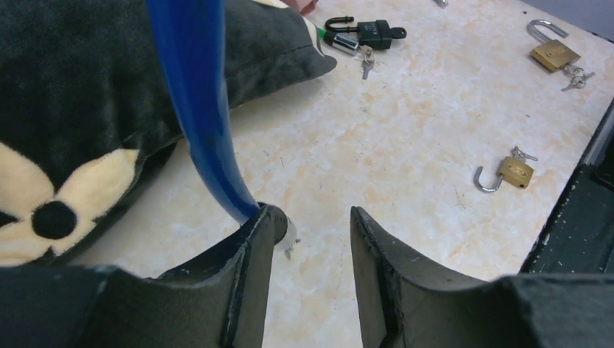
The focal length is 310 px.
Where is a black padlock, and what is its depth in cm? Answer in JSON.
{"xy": [376, 34], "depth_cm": 49.3}
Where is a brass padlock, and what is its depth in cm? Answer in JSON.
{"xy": [551, 54], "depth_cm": 51.1}
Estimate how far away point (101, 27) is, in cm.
24.1
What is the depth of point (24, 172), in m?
0.23
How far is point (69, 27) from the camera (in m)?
0.23
